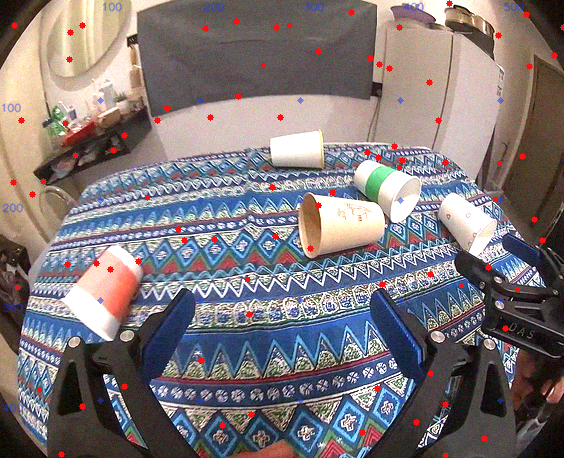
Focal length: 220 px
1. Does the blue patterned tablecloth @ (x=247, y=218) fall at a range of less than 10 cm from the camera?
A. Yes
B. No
B.
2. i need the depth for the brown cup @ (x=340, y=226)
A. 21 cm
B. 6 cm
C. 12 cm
A.
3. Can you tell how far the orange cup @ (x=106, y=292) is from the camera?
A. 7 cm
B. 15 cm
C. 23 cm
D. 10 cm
B.
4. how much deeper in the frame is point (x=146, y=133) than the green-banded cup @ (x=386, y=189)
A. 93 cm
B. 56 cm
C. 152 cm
B.
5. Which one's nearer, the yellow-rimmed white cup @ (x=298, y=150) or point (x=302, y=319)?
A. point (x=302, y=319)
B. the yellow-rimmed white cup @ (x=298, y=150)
A.
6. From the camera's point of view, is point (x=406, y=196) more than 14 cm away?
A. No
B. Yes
B.
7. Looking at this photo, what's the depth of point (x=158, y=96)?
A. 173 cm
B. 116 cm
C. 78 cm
C.
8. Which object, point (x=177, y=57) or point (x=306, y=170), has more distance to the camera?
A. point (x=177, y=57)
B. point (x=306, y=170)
A.
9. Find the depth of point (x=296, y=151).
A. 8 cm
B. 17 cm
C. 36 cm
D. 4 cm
C.
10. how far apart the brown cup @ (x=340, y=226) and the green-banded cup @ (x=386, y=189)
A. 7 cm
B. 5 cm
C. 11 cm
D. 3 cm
C.
